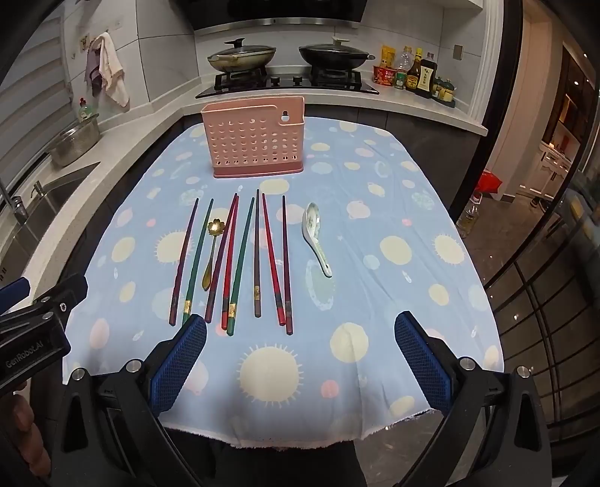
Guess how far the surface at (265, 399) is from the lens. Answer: 8.0 in
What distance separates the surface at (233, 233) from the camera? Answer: 13.4 in
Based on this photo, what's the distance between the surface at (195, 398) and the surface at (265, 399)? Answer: 3.1 in
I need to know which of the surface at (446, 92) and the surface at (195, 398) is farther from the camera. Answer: the surface at (446, 92)
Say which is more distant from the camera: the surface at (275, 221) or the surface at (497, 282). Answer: the surface at (497, 282)
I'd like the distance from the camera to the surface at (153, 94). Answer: 25.3 in
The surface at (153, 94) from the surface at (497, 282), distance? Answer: 85.0 in
